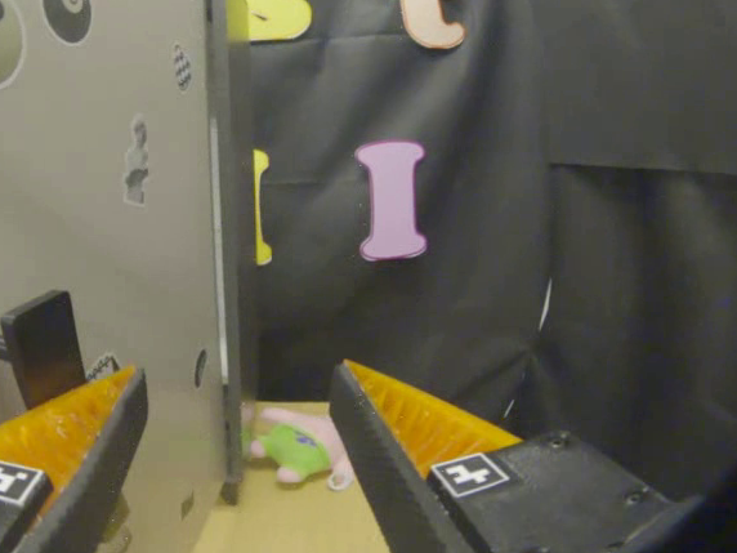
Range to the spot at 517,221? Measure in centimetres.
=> 101.2 centimetres
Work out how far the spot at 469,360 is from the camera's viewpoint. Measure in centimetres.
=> 113.6 centimetres
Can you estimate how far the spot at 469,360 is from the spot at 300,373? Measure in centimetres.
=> 45.8 centimetres
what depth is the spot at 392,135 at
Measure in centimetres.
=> 91.6 centimetres
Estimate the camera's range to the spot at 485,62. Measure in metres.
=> 0.888 metres
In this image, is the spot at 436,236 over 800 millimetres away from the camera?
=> yes
